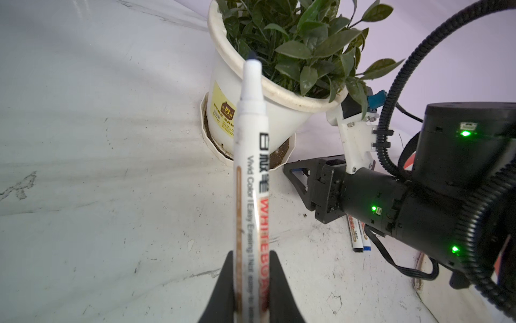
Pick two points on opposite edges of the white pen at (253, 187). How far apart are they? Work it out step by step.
Physical size ≈ 1.2 cm
Edge pixels: (235, 187), (269, 187)
Apparent size = 269 - 235 = 34 px
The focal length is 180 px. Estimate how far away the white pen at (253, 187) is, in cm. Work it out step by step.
Depth = focal length · physical size / apparent size = 180 · 1.2 / 34 = 6.4 cm
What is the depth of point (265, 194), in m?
0.06
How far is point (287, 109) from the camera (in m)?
0.17
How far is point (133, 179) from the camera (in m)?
0.21
